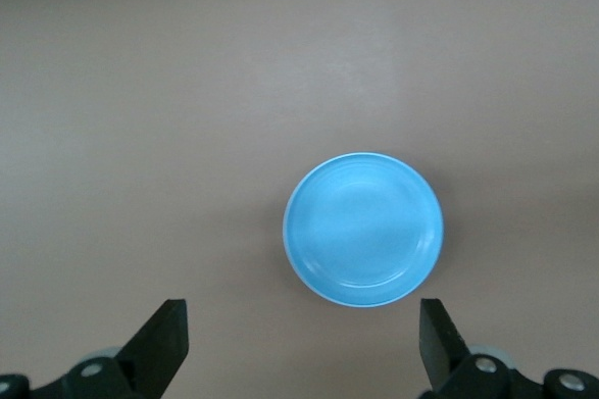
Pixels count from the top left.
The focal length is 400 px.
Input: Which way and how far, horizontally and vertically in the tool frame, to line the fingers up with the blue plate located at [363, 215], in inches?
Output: The gripper should go 2.1 inches to the right and 1.6 inches down.
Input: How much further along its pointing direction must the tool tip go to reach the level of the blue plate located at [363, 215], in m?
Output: The blue plate located at [363, 215]: 0.343 meters.
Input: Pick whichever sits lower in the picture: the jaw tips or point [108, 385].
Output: Point [108, 385] is lower in the picture.
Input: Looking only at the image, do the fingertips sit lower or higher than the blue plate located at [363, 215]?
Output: In the image, the fingertips appear lower than the blue plate located at [363, 215].
